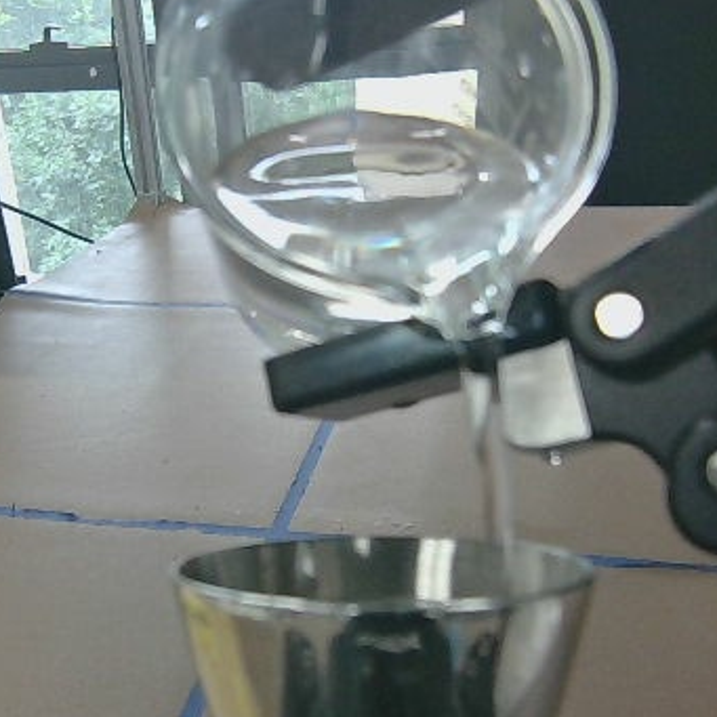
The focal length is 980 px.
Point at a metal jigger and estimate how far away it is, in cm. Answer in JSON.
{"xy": [387, 709], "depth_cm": 18.5}
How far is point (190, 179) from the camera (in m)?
0.200
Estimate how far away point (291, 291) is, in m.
0.214
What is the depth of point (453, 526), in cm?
58.5
